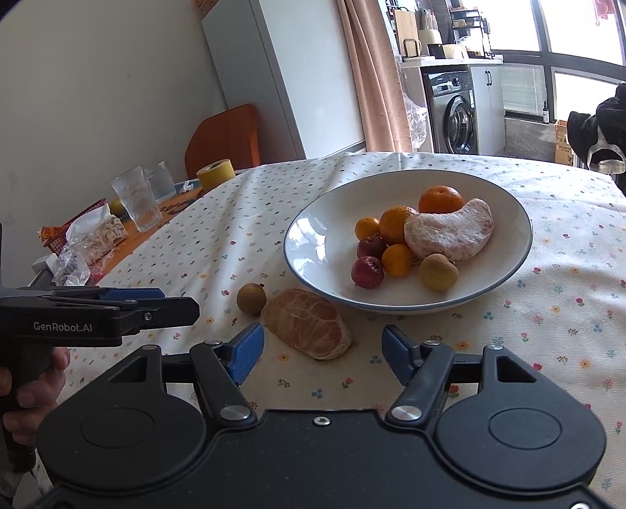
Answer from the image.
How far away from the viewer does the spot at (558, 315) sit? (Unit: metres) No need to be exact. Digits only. 0.15
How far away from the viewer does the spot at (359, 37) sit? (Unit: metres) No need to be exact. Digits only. 0.96
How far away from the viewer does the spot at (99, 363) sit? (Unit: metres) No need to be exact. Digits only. 0.22
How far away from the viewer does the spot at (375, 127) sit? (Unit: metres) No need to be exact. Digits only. 1.18
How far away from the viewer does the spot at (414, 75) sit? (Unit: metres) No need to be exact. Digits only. 1.30
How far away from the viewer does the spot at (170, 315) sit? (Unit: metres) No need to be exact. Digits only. 0.17
